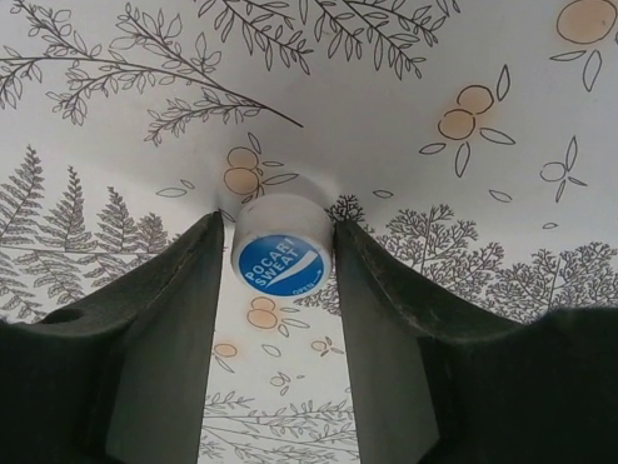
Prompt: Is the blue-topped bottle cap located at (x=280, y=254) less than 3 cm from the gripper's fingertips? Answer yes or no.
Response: yes

